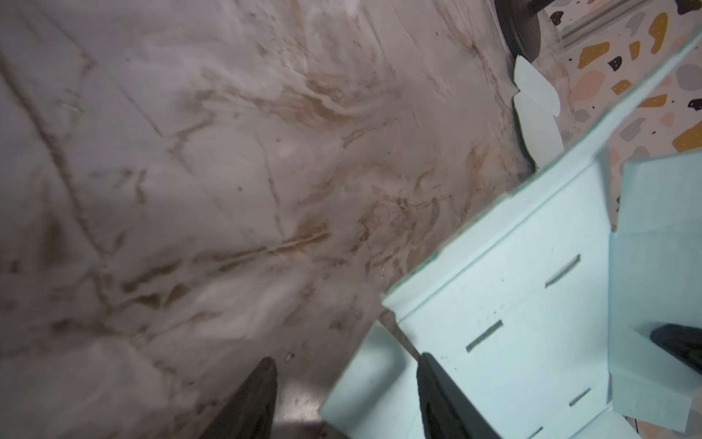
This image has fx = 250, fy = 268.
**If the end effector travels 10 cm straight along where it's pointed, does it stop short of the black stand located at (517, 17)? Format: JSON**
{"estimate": true}

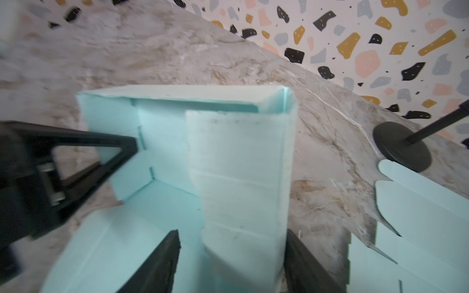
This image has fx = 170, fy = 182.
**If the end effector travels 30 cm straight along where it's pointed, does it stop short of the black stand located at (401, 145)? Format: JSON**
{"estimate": false}

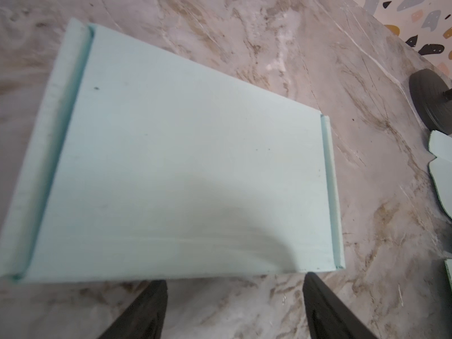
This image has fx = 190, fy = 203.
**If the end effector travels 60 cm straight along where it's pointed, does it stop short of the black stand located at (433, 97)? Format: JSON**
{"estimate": false}

